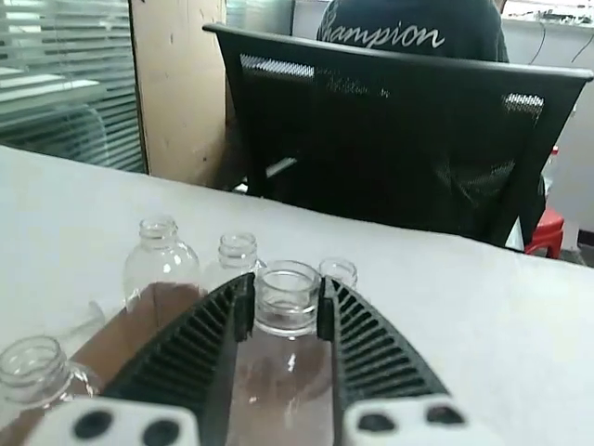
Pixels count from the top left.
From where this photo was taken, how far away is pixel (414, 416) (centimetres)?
7.5 cm, roughly.
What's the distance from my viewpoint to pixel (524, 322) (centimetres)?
It's about 33.4 cm away.
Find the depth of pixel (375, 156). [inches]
Depth: 22.3 in.
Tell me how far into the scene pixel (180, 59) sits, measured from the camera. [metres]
Maybe 1.117 m.
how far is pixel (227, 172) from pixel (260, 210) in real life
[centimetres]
About 107.5 cm.
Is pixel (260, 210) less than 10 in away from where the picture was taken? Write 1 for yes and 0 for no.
0
